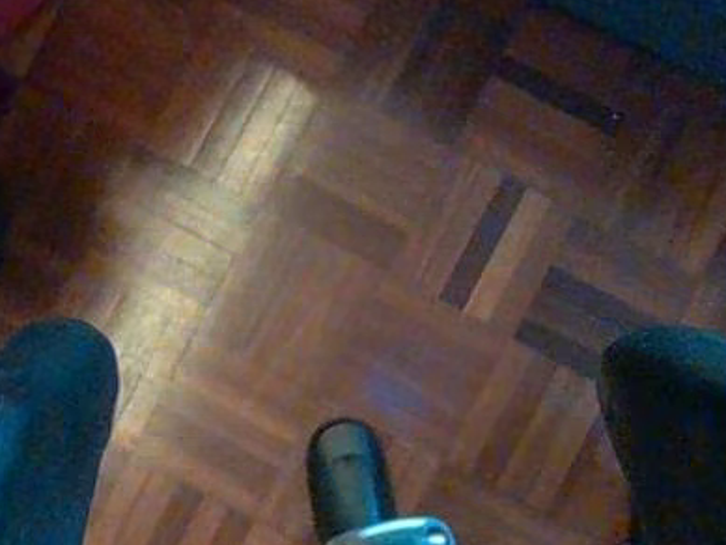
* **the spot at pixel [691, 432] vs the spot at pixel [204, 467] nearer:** spot at pixel [691, 432]
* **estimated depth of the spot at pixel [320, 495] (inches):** 24.5
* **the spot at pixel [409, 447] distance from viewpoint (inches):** 26.0
